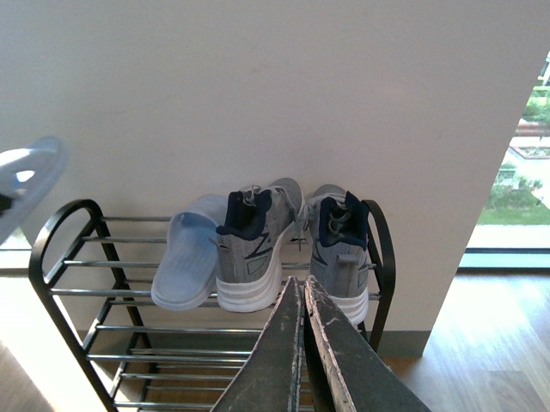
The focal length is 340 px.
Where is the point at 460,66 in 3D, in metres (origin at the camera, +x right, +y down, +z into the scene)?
(0.265, -0.205, 0.484)

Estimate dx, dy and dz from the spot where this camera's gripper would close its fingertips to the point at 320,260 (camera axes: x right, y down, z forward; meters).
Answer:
(0.044, 0.035, 0.290)

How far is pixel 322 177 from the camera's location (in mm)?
596

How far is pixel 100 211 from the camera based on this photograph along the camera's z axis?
611 mm

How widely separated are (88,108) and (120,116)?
0.05 meters

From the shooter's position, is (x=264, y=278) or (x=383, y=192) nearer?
(x=264, y=278)

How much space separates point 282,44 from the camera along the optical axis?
0.48m

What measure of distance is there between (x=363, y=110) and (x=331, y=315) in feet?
1.63

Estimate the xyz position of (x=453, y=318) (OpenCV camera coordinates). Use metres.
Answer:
(0.565, 0.346, 1.075)

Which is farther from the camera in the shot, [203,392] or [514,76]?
[203,392]

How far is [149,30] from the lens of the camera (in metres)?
0.47

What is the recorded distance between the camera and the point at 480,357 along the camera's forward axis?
3.159ft

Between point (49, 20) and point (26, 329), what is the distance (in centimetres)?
100.8

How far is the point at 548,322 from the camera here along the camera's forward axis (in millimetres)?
1068

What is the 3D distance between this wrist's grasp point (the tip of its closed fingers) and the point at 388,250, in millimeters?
371

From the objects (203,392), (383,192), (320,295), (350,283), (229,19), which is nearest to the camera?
(320,295)

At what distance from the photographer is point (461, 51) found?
1.552 ft

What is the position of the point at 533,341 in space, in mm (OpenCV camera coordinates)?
(771, 393, 1011)

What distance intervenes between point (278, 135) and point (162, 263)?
0.27 metres

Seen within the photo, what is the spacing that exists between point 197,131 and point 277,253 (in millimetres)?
250

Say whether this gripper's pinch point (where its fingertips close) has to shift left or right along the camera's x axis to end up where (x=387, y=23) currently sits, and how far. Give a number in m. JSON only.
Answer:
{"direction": "right", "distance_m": 0.143}

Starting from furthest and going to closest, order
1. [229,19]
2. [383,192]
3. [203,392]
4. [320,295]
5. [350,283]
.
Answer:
[203,392]
[383,192]
[229,19]
[350,283]
[320,295]

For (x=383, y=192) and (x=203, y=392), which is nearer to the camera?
(x=383, y=192)

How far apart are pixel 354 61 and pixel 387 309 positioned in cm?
35.1

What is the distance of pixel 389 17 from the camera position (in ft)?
1.48

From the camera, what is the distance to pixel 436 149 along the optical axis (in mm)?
559

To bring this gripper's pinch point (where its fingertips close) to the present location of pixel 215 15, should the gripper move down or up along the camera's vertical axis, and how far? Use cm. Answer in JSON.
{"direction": "up", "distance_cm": 28.6}
